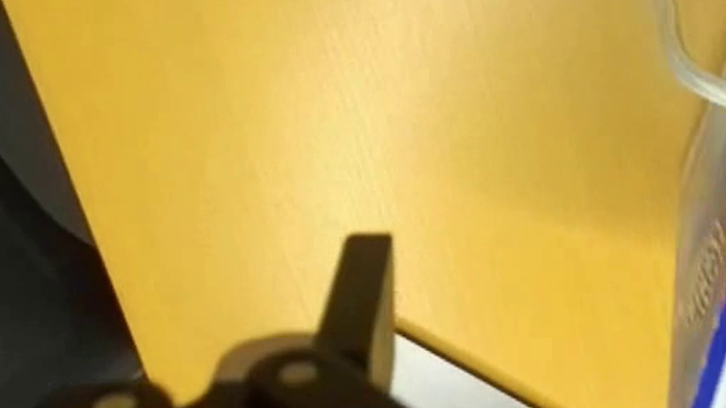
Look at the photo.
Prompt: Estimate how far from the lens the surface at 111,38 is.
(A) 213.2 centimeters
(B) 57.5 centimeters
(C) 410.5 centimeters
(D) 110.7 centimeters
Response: B

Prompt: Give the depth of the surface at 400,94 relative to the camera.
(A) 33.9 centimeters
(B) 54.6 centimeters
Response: B

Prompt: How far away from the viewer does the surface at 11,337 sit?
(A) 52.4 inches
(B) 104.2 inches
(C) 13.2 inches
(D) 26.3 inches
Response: D

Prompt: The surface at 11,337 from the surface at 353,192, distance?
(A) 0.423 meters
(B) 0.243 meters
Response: B

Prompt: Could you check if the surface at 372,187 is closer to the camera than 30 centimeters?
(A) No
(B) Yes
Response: A

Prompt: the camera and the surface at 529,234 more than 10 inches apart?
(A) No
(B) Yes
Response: B

